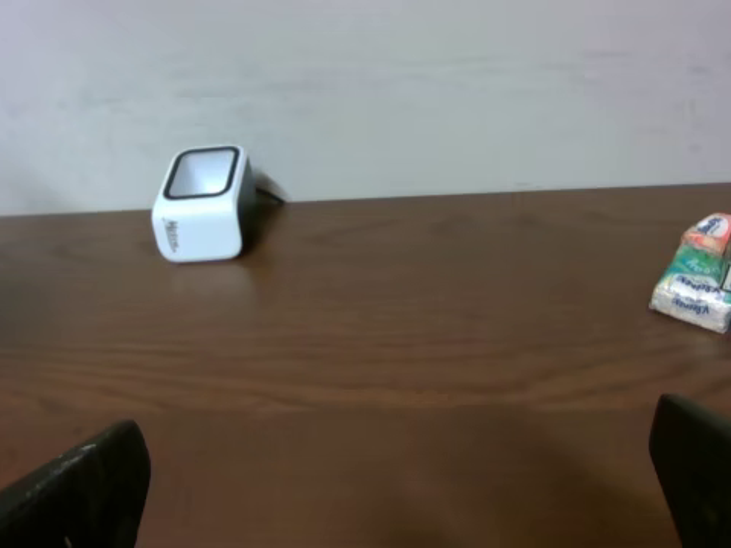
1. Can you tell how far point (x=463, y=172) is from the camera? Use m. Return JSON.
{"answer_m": 0.583}
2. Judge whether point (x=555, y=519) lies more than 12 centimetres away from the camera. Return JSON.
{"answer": true}
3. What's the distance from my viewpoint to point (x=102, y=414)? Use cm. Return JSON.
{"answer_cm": 34.5}
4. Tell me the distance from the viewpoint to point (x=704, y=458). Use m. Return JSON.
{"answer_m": 0.077}
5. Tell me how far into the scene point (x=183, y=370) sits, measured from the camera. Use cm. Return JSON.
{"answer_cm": 37.5}
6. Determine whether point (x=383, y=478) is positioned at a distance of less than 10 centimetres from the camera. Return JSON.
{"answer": false}
